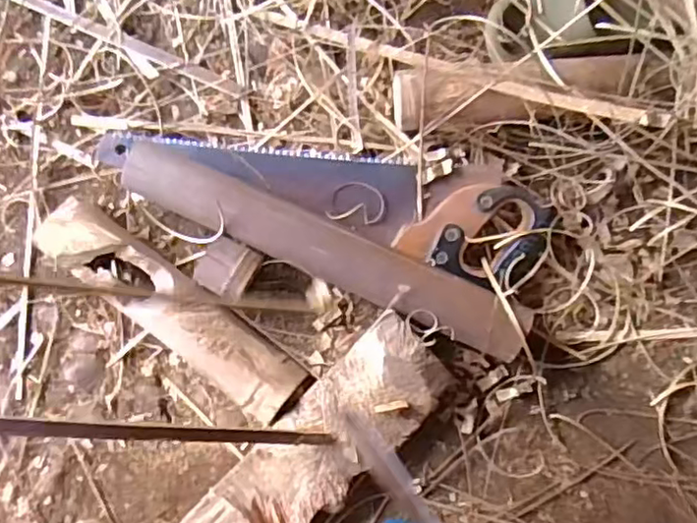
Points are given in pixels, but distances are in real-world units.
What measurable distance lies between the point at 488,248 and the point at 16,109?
0.559m

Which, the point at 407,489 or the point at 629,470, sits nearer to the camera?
the point at 407,489

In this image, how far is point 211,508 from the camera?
2.014 feet

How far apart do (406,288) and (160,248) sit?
280mm

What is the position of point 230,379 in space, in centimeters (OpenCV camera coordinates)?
(-12.0, 12.0, 65.4)

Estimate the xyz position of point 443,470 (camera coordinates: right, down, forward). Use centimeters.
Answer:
(10.0, 21.9, 67.7)

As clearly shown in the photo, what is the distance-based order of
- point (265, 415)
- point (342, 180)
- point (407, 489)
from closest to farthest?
point (407, 489), point (265, 415), point (342, 180)

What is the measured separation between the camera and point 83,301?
697 millimetres

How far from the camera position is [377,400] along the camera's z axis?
25.71 inches

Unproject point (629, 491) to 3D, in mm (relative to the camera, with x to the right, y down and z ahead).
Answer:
(291, 237, 665)

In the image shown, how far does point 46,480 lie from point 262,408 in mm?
242

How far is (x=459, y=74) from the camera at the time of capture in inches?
26.59

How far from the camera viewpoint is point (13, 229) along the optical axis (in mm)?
717

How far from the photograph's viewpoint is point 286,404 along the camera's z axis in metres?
0.662

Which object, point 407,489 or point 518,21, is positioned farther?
point 518,21

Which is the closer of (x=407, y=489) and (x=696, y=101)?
(x=407, y=489)

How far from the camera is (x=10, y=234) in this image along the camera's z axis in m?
0.717

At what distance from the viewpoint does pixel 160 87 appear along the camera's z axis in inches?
29.16

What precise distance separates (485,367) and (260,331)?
246 mm

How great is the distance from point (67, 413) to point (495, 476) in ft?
1.493

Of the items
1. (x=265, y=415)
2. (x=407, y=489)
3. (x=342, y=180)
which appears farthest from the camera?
(x=342, y=180)

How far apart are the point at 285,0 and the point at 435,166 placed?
262 mm

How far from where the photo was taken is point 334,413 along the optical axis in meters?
0.648
